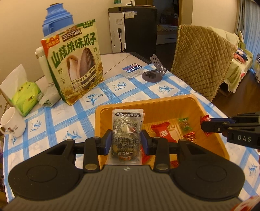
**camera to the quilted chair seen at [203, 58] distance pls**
63.9 cm

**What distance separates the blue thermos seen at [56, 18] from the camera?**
29.0 cm

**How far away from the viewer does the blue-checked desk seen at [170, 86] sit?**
44.0 cm

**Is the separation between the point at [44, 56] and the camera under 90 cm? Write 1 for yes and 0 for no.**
1

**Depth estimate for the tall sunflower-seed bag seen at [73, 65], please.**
33.3 cm

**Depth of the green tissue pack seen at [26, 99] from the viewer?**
35.2 cm

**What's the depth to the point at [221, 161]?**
5.2 cm

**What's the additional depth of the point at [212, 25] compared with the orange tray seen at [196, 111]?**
112.6 cm

